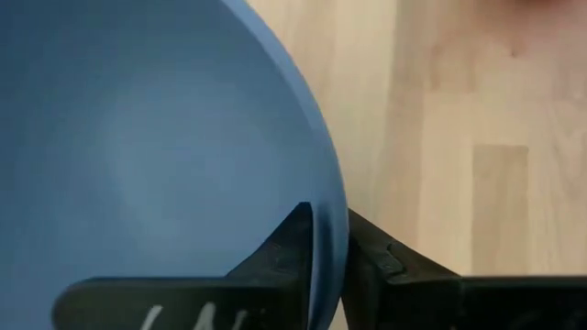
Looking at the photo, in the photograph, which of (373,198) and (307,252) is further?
(373,198)

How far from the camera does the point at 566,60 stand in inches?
11.08

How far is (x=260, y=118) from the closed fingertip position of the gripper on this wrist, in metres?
0.047

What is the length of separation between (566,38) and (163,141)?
37.2 centimetres

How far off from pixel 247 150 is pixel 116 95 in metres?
0.070

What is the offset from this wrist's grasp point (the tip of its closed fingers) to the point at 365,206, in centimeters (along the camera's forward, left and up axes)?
(18.0, -5.7, -1.8)

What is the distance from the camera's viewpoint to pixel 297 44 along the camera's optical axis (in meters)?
0.335

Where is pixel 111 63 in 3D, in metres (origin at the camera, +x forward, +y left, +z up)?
(0.131, 0.082, 0.047)

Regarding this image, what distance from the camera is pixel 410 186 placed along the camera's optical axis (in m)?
0.286

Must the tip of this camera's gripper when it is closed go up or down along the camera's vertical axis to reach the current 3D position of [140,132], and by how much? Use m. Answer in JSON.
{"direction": "up", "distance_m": 0.037}

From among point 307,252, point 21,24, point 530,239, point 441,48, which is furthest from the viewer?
point 441,48

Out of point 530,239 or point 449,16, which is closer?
point 530,239

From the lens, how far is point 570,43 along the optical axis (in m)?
0.283

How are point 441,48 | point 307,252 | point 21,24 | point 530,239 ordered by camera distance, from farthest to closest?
point 441,48 → point 530,239 → point 21,24 → point 307,252

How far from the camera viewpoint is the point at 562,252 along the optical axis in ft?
0.839

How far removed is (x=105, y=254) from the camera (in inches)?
5.98

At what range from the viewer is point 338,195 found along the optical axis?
0.082 meters

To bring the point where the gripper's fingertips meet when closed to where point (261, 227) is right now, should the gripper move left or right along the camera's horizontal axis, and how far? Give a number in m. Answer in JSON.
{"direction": "left", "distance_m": 0.025}

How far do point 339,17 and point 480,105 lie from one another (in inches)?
6.85

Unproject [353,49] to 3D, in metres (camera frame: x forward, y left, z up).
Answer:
(0.320, -0.062, 0.129)

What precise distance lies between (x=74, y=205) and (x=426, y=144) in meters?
0.282

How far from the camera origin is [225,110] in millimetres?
126

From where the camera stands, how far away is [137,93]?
0.136 meters

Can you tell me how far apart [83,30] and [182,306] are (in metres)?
0.138

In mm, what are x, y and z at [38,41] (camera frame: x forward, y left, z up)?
(124, 109, 54)

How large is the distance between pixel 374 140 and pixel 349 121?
0.106 ft

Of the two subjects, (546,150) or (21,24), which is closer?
(21,24)
